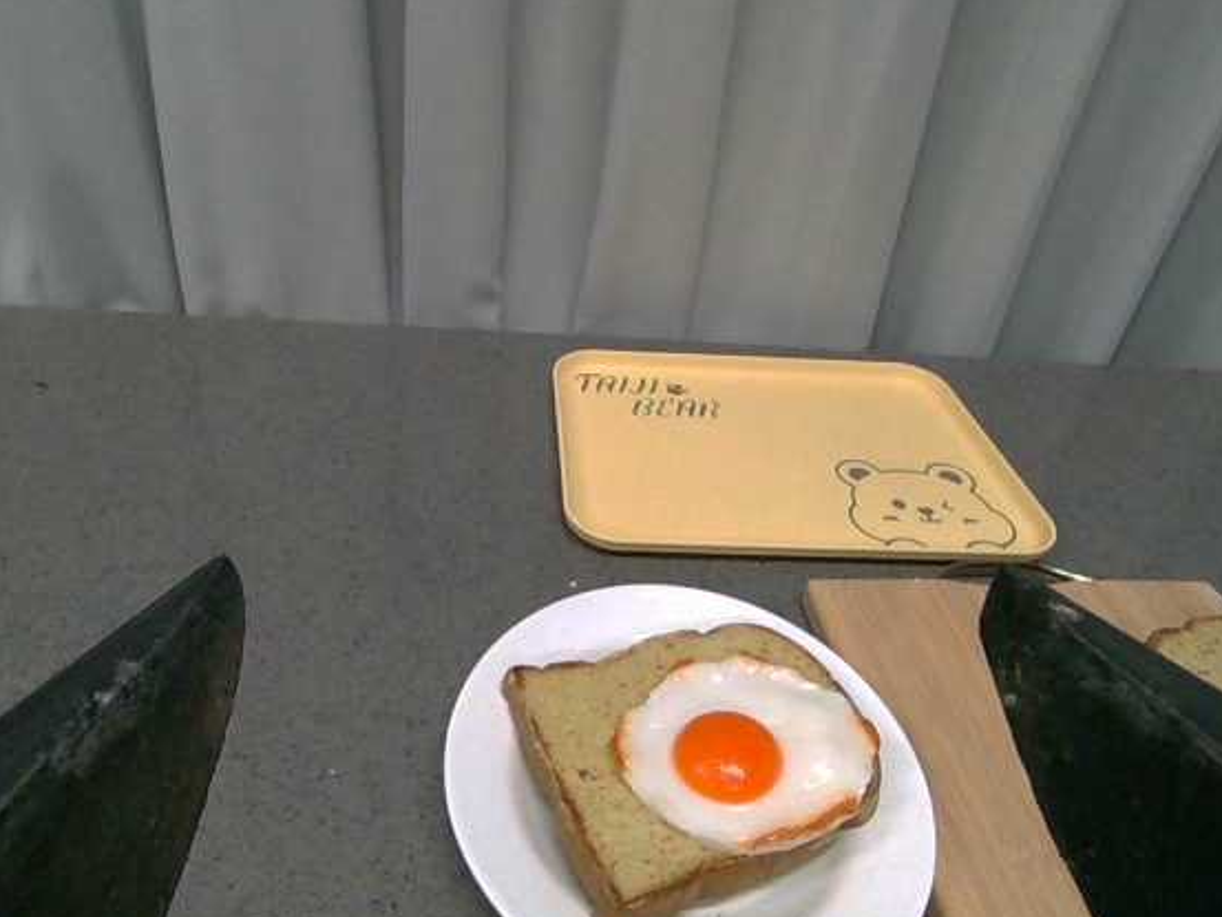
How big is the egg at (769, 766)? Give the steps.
Real size ≈ 8.8 cm
Edges: (642, 702), (855, 809)
Apparent size = sqrt((855 - 642)^2 + (809 - 702)^2) = 238 px
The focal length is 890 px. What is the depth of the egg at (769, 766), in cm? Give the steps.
Distance from the camera = focal length * real size / apparent size = 890 * 8.8 / 238 = 32.9 cm
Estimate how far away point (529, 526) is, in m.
0.54
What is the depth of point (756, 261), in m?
0.71
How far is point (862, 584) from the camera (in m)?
0.49
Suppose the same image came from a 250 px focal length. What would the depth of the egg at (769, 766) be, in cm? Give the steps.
Distance from the camera = focal length * real size / apparent size = 250 * 8.8 / 238 = 9.2 cm
